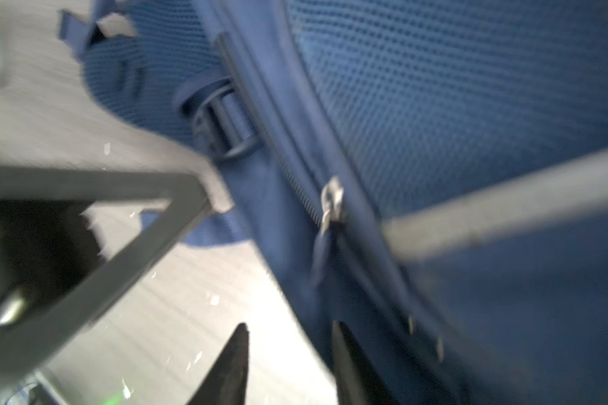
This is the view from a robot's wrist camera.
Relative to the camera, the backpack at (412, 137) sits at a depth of 6.6 centimeters.
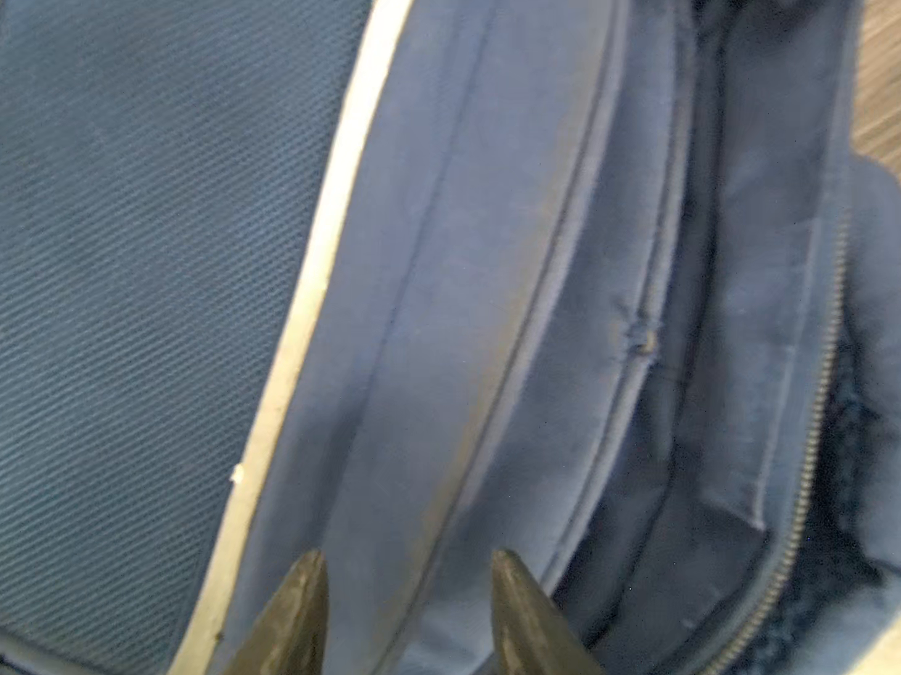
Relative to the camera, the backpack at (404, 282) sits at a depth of 10.1 centimeters.
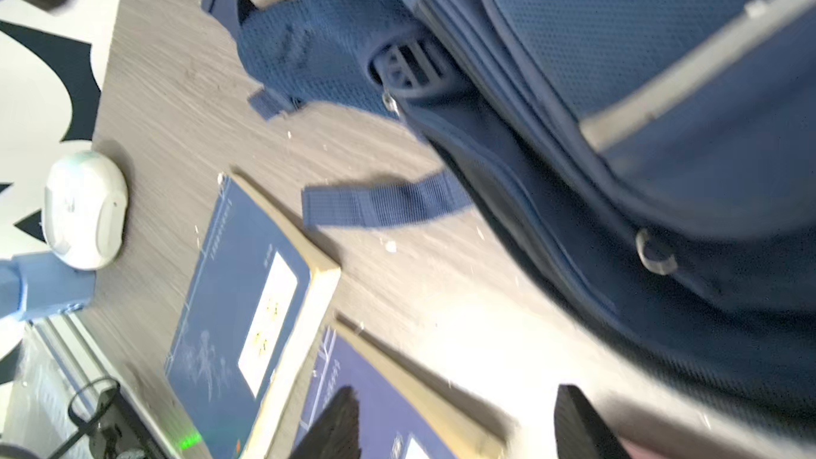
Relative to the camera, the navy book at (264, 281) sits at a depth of 28.2 centimeters.
